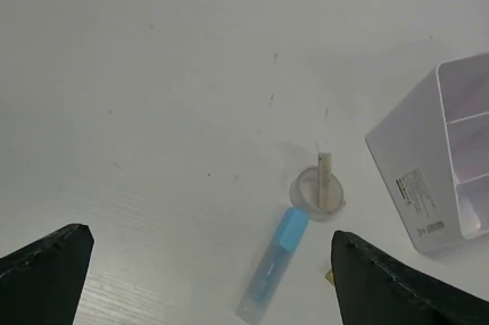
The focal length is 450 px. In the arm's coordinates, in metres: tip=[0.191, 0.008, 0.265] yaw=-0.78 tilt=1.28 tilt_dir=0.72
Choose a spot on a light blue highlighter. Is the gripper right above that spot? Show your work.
Light blue highlighter: at (273, 266)
Where the gripper would land: (148, 317)
Error right in the image ≈ 0.108 m
Error up in the image ≈ 0.048 m
Image right, in the arm's axes = (cos(yaw), sin(yaw)) = (cos(-0.78), sin(-0.78)) = (0.711, -0.703)
Image up, in the arm's axes = (-sin(yaw), cos(yaw)) = (0.703, 0.711)
Move = error right × image right + error up × image up = 0.108 × (0.711, -0.703) + 0.048 × (0.703, 0.711) = (0.111, -0.042) m
New position = tip + move = (0.191, 0.008) + (0.111, -0.042) = (0.302, -0.034) m
Length of the move = √(0.111² + (-0.042)²) = 0.119 m
Lined up (within 0.02 m)? 0.119 ≥ 0.02, so no
